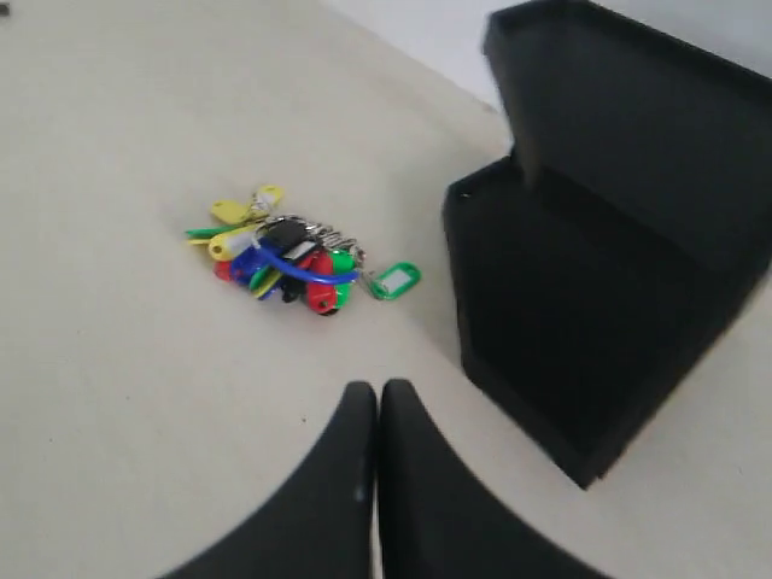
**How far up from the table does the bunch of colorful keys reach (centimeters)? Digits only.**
4.5

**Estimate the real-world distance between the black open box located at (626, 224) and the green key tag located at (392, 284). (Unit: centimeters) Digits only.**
22.4

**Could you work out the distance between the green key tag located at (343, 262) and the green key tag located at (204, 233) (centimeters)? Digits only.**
11.5

